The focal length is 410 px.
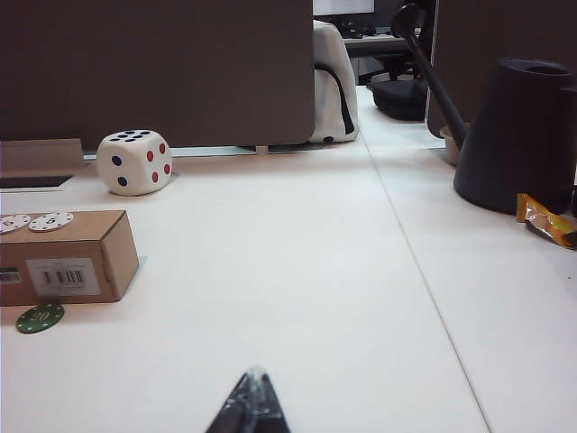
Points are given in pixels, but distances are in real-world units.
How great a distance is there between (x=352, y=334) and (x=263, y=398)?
0.301ft

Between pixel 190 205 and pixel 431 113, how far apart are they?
45.0 cm

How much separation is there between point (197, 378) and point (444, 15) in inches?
24.81

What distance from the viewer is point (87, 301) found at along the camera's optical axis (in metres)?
0.388

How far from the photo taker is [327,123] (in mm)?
788

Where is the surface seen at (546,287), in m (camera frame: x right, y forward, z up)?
(0.235, 0.382, -0.067)

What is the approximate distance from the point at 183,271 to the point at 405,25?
550 millimetres

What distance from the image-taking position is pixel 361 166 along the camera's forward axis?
2.282 ft

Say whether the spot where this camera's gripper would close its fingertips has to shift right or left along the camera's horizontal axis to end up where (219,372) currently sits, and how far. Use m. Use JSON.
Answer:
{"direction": "left", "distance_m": 0.047}

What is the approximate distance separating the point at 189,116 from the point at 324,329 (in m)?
0.528

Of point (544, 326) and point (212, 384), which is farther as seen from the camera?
point (544, 326)

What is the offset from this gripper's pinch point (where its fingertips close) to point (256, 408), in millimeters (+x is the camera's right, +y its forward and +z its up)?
(-16, 180, -92)

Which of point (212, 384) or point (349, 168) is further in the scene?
point (349, 168)

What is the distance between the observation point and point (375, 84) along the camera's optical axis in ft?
3.564

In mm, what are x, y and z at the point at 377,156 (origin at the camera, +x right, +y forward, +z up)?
(151, 741, 106)

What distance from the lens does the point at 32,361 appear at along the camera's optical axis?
0.325 metres

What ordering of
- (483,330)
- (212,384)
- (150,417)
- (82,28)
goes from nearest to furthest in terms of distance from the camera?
(150,417) < (212,384) < (483,330) < (82,28)

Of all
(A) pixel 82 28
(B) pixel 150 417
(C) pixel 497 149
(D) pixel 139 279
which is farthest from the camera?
(A) pixel 82 28

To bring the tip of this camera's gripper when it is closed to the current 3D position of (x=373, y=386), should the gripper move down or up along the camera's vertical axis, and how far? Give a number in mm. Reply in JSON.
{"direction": "down", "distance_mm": 83}

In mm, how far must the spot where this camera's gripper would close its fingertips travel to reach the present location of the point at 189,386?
228

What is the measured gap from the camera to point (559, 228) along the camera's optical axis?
18.03 inches

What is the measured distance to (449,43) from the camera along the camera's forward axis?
66.0cm

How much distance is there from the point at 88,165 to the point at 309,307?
58.2cm

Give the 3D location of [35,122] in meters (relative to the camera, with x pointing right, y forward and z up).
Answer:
(-0.471, 0.752, 0.170)

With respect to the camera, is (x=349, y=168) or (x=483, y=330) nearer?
(x=483, y=330)

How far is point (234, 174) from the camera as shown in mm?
686

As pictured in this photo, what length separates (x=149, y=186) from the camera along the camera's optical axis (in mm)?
618
